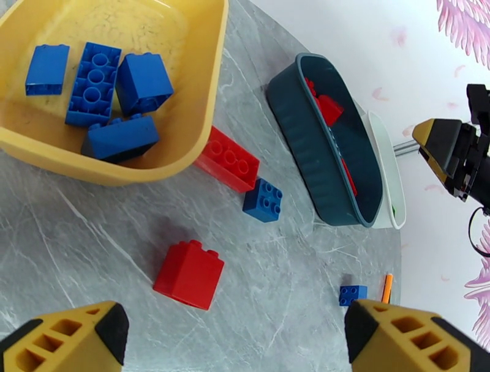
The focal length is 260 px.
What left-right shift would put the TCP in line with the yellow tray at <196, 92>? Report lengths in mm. 31 millimeters to the left
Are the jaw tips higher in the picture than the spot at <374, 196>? No
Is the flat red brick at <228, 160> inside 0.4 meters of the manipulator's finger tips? Yes
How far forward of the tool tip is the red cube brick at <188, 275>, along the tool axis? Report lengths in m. 0.060 meters
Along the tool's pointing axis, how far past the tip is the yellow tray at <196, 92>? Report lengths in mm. 129 millimeters
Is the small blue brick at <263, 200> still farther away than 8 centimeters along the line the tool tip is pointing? Yes
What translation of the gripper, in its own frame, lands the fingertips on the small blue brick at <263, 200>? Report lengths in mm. 22 millimeters to the right; 31 millimeters down; 148 millimeters forward
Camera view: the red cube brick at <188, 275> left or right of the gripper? Left
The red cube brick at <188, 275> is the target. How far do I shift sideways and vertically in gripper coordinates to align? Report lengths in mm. 34 millimeters to the left; 38 millimeters down
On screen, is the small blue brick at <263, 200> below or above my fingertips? Above
